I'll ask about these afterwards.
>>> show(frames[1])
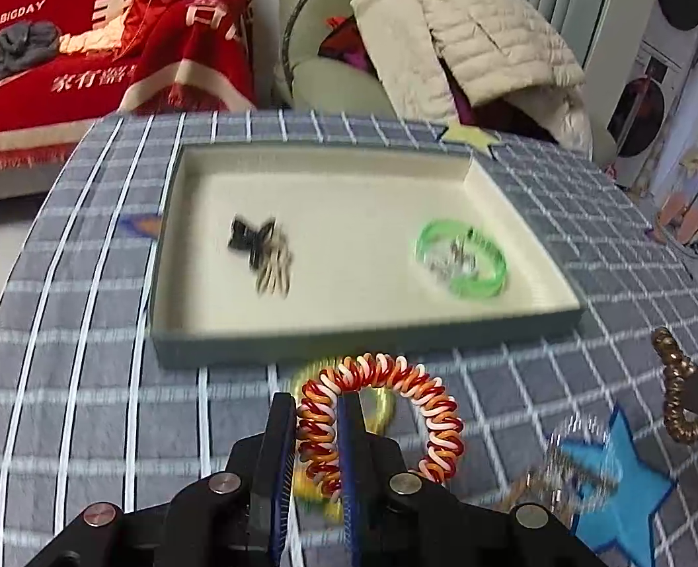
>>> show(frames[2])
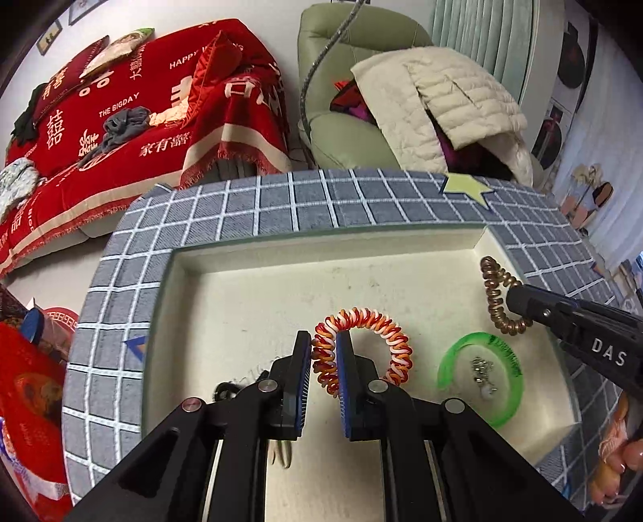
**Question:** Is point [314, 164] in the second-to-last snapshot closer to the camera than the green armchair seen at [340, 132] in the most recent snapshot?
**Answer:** yes

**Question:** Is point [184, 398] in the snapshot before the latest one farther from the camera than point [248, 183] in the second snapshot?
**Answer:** no

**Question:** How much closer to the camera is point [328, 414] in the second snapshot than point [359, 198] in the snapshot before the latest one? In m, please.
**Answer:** 0.223 meters

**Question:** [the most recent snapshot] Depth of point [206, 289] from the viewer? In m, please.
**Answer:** 0.187 meters

